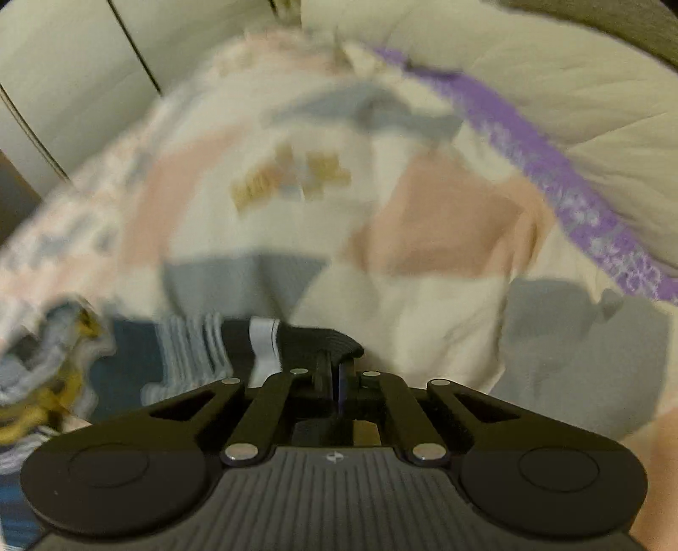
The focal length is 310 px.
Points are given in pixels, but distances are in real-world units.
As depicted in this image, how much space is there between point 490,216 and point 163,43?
2010 mm

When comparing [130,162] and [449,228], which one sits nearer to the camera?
[449,228]

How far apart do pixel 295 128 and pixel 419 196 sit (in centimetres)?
10.9

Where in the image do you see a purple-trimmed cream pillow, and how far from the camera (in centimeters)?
(571, 106), 23.1 centimeters

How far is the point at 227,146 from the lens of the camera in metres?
0.233

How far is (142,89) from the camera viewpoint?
1360 mm

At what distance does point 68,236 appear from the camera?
632 millimetres

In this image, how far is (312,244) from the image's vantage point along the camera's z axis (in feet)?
0.613

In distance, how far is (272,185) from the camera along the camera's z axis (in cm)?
20.4

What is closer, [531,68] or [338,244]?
[338,244]

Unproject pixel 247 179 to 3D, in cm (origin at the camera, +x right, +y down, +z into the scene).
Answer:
(-6.3, -7.7, 21.1)

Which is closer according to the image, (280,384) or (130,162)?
(280,384)

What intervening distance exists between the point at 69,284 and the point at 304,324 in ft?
2.097

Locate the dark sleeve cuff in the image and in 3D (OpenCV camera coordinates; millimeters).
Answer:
(313, 339), at (-10, 26, 155)

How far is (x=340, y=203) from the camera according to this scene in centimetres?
19.5

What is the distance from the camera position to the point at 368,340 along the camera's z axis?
0.568 feet

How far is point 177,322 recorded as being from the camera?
0.204 meters

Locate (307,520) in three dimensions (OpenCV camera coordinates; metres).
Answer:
(-0.004, 0.036, 0.039)

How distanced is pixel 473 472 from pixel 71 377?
1.716 ft
